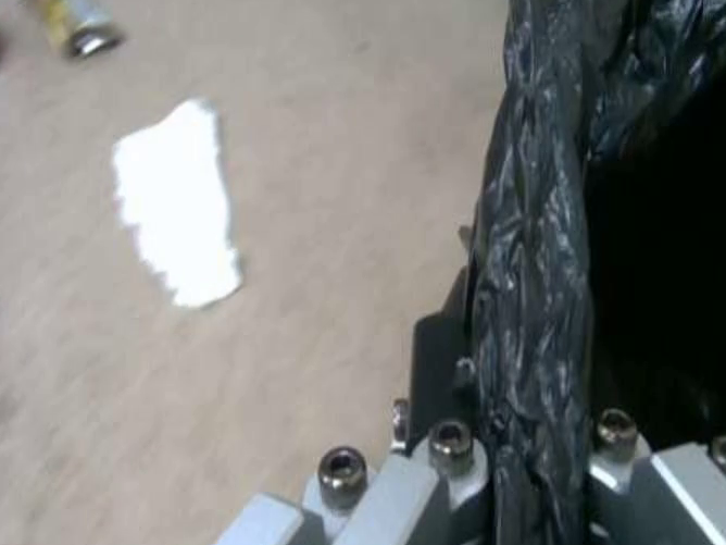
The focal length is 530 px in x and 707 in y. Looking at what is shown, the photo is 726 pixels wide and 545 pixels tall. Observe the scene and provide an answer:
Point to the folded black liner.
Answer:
[535, 354]

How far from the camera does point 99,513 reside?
443 millimetres

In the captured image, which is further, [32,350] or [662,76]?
[32,350]

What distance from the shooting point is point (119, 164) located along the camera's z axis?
0.639m

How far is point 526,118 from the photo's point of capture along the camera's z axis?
0.124 metres

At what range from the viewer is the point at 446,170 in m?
0.561

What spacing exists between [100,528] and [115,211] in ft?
0.872

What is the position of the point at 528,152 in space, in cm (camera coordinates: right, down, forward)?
(3.8, -2.1, 12.1)

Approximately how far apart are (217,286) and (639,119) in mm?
440

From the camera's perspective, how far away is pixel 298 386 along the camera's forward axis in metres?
0.468

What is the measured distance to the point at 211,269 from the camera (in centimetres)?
53.1

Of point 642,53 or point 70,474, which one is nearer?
point 642,53

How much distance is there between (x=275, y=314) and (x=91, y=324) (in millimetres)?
178

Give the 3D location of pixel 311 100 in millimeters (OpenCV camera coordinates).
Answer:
(-58, -148, 641)

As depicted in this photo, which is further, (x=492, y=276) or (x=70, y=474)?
(x=70, y=474)

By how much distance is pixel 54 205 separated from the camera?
0.630 meters

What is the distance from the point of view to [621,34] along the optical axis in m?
0.132

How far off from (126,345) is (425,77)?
383 millimetres
